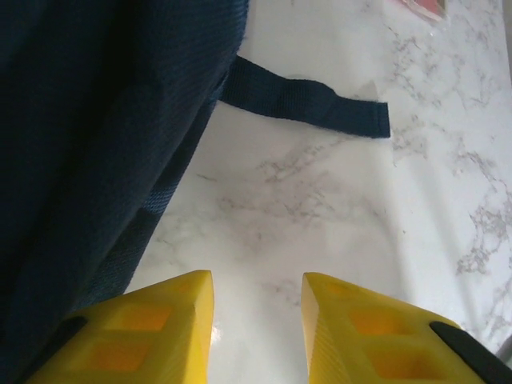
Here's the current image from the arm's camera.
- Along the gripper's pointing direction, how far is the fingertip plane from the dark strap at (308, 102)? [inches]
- 4 inches
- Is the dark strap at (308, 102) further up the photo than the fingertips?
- yes
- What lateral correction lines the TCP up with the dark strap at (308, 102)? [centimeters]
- right by 3 centimeters
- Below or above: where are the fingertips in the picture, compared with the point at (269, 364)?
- above
